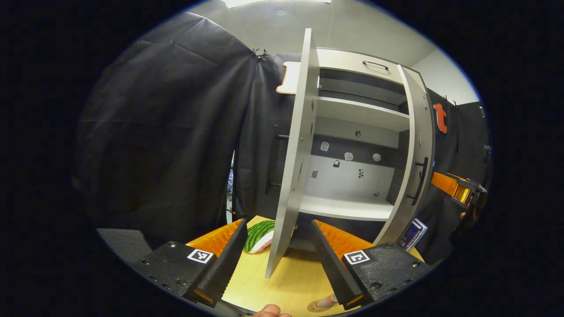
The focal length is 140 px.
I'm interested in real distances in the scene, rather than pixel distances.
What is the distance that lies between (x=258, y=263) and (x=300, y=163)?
21.18 inches

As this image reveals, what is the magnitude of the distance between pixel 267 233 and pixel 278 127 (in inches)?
25.77

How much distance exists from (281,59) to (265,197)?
1130 millimetres

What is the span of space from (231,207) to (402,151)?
1.083 m

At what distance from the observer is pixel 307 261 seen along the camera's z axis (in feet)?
1.519

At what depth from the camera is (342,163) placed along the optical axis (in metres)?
0.675

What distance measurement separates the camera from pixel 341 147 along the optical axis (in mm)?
671

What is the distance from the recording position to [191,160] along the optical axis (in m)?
0.487

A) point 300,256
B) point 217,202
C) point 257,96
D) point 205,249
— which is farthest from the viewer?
point 257,96

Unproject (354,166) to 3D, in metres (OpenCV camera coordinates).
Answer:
(0.369, 0.028, 0.654)

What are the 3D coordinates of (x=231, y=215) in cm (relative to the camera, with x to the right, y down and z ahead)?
(-34.0, 41.2, 84.7)

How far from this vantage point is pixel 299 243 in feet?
1.525

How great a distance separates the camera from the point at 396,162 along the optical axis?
562 mm

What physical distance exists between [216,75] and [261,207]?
92.2 centimetres

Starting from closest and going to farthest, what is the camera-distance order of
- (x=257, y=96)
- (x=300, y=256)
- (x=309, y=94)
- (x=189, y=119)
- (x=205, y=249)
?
(x=205, y=249) < (x=309, y=94) < (x=189, y=119) < (x=300, y=256) < (x=257, y=96)

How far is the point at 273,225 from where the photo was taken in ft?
2.071

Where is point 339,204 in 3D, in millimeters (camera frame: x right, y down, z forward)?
(237, 200, 517)

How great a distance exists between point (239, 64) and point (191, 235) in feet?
3.631

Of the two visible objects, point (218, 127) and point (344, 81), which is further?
point (218, 127)

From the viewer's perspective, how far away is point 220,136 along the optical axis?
63.5cm

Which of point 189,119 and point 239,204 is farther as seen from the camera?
point 239,204

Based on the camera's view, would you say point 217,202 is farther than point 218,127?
Yes

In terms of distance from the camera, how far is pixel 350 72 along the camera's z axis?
38.9 cm
